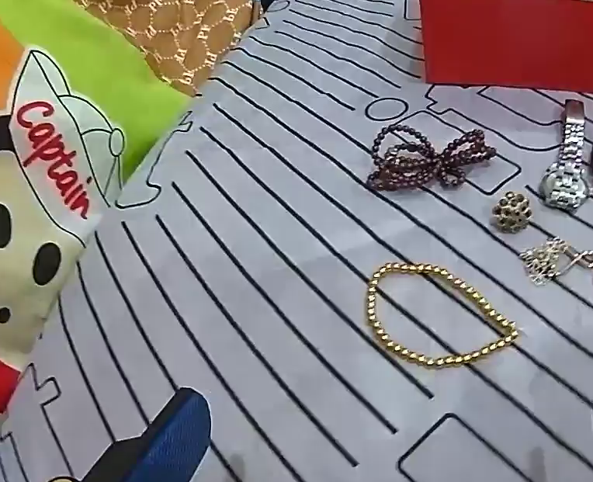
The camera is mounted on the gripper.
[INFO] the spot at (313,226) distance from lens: 9.1 inches
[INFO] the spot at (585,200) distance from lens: 7.9 inches
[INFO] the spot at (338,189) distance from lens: 9.5 inches
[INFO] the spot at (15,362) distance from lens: 9.0 inches
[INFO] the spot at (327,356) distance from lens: 7.3 inches
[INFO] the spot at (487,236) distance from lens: 7.9 inches
